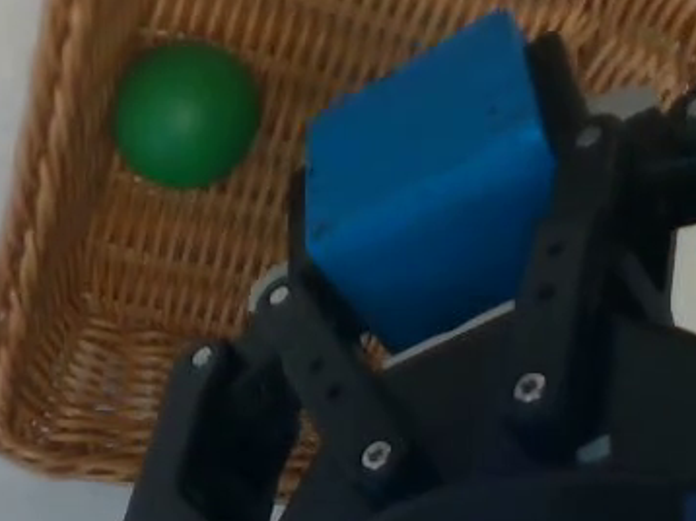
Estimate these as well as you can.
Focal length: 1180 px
Splitting the image down the middle and listing items per half, on which half's list, right or left, does the green ball not appear?
(A) left (B) right
B
If a marble started at the green ball and rolled straight toward the right edge of the photo, would it cross the photo's centre line?
(A) yes (B) no
A
